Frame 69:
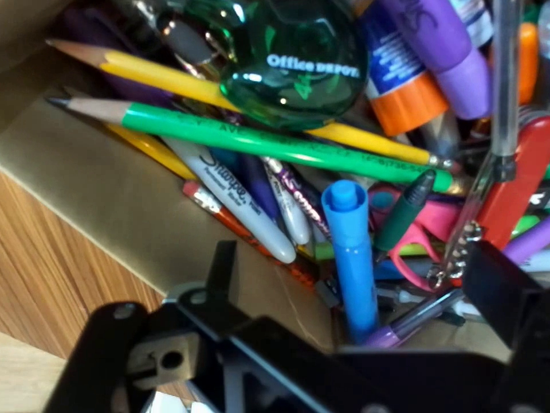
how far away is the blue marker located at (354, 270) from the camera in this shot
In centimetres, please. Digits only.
19.3
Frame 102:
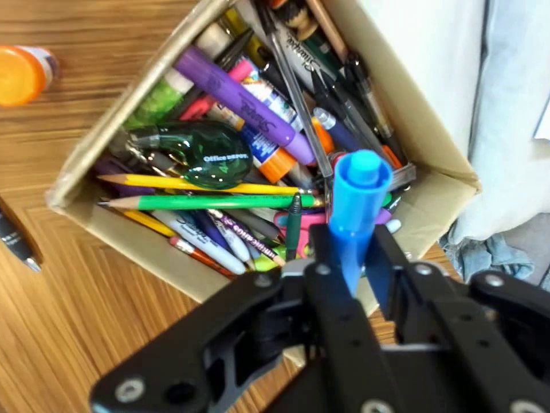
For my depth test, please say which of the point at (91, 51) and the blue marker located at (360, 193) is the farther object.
point at (91, 51)
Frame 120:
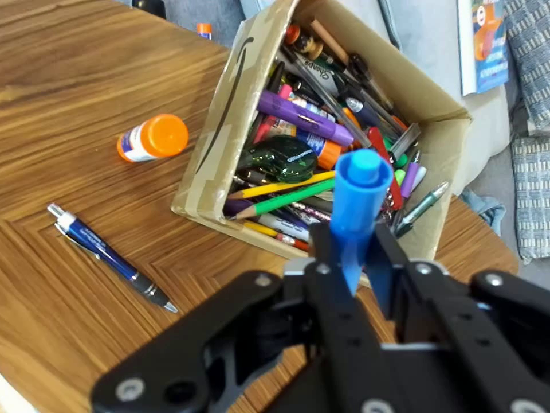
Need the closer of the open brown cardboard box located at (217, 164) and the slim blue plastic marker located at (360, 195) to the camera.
slim blue plastic marker
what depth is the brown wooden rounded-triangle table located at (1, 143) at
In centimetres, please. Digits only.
31.2
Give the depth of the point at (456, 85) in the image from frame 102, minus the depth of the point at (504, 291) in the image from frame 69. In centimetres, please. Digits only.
62.4
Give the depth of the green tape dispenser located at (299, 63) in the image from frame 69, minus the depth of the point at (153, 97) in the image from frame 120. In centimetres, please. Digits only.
-23.8
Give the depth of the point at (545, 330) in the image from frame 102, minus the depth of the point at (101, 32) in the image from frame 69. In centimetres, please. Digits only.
-3.7
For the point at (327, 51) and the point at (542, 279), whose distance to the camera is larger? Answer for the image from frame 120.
point at (542, 279)
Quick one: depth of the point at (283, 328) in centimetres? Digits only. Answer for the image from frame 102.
12.1
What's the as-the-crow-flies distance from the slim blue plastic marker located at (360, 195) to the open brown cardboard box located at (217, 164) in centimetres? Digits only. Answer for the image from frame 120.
19.6
